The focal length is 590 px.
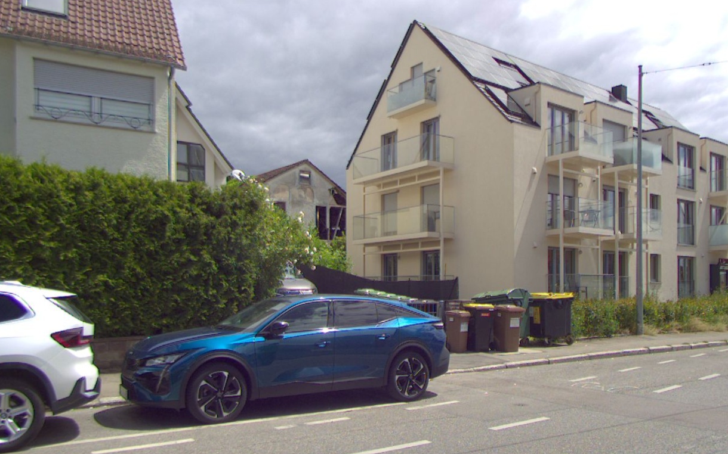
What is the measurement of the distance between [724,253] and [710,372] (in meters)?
25.1

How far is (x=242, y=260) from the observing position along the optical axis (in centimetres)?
1108

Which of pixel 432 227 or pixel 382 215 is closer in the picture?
pixel 432 227

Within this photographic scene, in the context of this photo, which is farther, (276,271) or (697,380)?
(276,271)

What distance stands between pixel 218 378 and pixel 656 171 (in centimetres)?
2743

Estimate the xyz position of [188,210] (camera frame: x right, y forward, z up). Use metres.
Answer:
(-3.20, 10.82, 0.29)

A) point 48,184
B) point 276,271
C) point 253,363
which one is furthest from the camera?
point 276,271

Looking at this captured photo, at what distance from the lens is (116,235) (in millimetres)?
10030

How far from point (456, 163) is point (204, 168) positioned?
59.5 ft

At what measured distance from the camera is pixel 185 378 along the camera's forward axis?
6.59 m

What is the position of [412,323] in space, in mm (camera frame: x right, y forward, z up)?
(713, 8489, -1353)

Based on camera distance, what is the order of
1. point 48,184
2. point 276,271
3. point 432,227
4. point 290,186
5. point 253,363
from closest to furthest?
point 253,363 → point 48,184 → point 276,271 → point 432,227 → point 290,186

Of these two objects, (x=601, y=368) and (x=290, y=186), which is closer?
(x=601, y=368)

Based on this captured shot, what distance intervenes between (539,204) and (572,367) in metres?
12.7

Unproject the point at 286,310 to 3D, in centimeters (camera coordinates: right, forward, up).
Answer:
(-120, 900, -124)

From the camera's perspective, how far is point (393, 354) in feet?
27.0

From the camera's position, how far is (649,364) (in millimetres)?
11446

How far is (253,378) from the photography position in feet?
23.2

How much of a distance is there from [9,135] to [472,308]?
1300 cm

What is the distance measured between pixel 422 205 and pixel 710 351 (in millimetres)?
12377

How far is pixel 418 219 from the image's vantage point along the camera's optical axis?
2618 cm

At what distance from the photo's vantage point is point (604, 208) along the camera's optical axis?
85.7 ft

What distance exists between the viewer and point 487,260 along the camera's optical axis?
22.6 m
